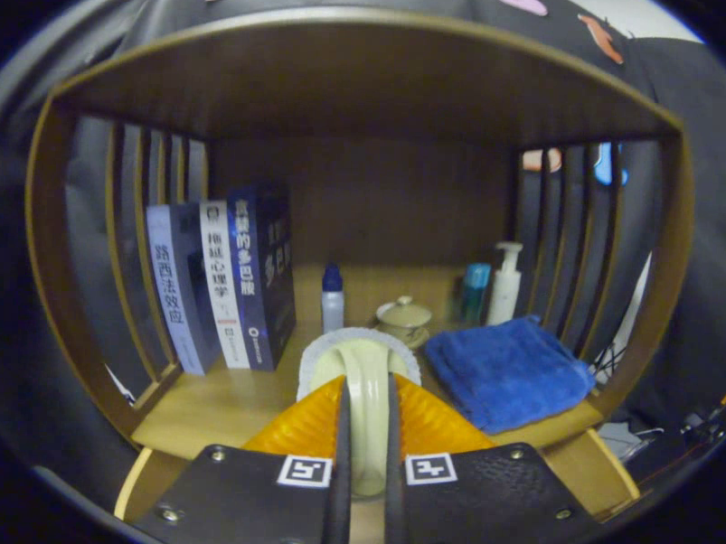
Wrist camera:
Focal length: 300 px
Is the blue towel @ (510, 372) less than 200 mm out from the lens? Write 1 for yes and 0 for no.

0

Estimate the camera's range to the slatted side walls @ (135, 237). (Unit: mm) Roughly is fine.

244 mm

closest to cam between the tabletop @ (221, 408) and the back panel @ (383, 201)?

the tabletop

I need to know if the top board @ (365, 65) is closer than 90 mm to the camera. Write 1 for yes and 0 for no.

0

Is the spot at pixel (445, 460) nearer than 50 mm to the camera or not? Write 1 for yes and 0 for no.

0

